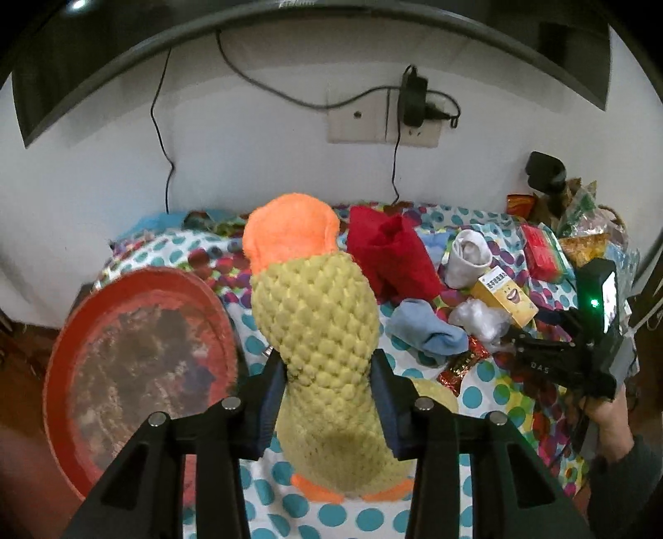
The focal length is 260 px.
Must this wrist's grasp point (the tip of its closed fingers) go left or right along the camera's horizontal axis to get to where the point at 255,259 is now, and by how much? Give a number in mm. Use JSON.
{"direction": "left", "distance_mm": 30}

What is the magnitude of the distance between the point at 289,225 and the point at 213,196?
1.160 feet

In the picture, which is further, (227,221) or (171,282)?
(227,221)

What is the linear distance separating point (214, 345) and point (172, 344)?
5.9cm

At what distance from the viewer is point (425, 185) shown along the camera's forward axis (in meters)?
0.379

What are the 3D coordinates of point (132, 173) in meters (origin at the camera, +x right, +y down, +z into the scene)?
(-0.342, -0.200, 0.318)

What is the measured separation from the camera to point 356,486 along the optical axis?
0.100m

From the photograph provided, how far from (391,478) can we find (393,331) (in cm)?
16.3

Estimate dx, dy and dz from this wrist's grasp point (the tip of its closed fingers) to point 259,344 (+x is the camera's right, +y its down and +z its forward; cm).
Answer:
(-7.0, 2.5, 12.5)

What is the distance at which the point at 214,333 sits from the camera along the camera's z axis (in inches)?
10.49

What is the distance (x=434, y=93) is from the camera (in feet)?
0.838

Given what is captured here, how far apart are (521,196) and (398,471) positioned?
0.515 m

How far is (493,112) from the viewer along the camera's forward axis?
10.24 inches

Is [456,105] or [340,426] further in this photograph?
[456,105]

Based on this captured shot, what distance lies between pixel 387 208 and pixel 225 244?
257 mm

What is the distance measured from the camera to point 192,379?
0.760 ft

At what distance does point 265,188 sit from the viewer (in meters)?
0.380

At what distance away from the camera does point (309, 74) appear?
0.244 metres

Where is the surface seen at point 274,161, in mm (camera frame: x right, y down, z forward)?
(-79, -189, 345)

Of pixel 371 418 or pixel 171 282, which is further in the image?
pixel 171 282

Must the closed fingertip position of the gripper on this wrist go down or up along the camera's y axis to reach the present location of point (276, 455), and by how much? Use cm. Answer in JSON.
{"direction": "down", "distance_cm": 11.4}

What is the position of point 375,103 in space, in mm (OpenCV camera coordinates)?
(66, -247, 274)

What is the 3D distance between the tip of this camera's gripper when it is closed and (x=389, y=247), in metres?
0.130

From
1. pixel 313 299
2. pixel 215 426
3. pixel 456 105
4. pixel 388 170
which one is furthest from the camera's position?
pixel 388 170

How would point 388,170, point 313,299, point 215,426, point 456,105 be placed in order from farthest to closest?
point 388,170 > point 456,105 > point 313,299 > point 215,426

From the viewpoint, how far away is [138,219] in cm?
39.4
